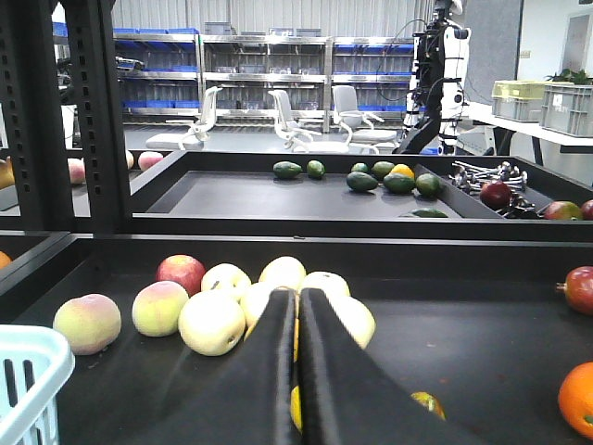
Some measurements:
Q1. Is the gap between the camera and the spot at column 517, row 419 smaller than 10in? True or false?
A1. false

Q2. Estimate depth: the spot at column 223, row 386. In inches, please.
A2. 2.9in

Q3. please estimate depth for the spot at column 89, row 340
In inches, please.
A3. 22.7in

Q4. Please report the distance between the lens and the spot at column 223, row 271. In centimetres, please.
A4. 68.2cm

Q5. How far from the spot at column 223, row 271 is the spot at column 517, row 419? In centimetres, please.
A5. 41.4cm

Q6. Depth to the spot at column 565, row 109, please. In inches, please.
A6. 84.0in

